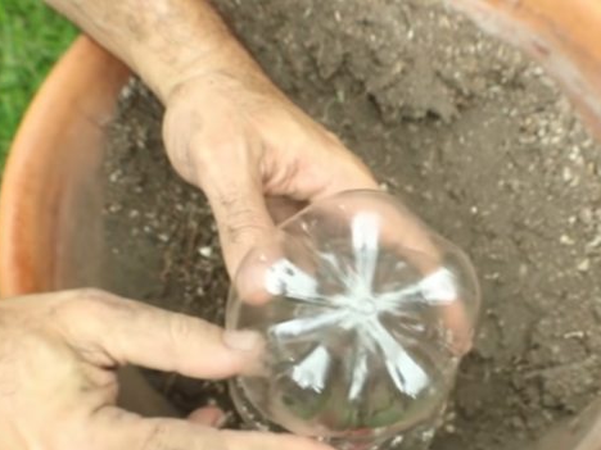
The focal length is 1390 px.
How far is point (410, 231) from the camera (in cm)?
58.8
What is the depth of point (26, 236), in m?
0.60
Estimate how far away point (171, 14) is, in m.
0.62
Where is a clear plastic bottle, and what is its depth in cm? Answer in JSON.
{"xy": [353, 322], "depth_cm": 56.8}
